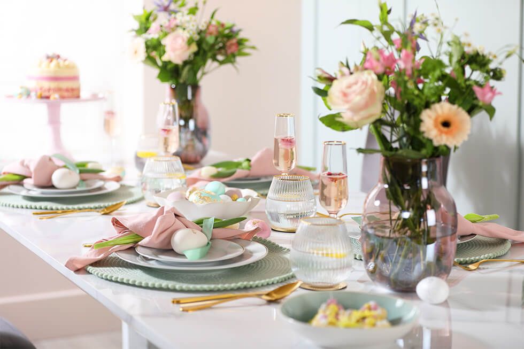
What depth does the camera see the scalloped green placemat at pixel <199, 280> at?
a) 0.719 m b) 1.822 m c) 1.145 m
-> b)
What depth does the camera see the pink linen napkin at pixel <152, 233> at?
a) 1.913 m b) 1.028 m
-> a)
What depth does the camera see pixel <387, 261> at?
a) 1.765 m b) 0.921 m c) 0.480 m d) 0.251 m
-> a)
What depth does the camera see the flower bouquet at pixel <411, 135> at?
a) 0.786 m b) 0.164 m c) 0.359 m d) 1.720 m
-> d)
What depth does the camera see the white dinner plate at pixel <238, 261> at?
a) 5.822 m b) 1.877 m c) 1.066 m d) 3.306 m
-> b)
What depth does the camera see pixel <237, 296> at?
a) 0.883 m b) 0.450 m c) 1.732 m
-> c)
